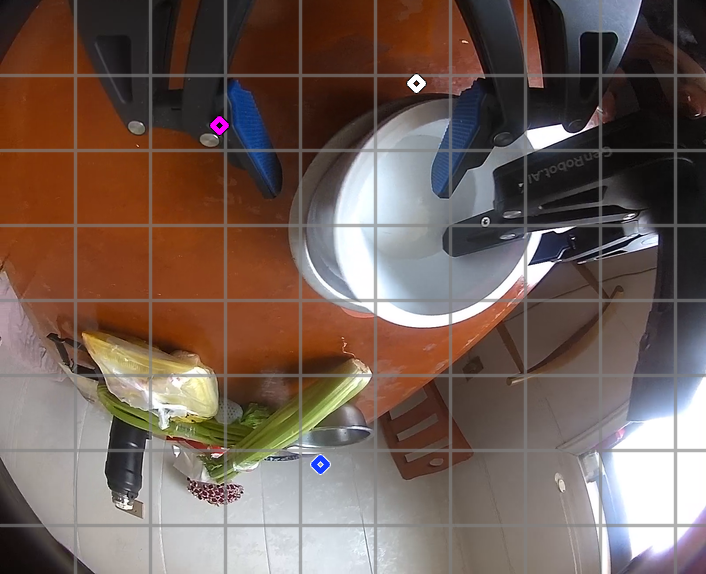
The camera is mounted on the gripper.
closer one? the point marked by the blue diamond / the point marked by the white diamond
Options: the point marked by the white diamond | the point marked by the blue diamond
the point marked by the white diamond
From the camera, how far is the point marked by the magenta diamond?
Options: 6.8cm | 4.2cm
6.8cm
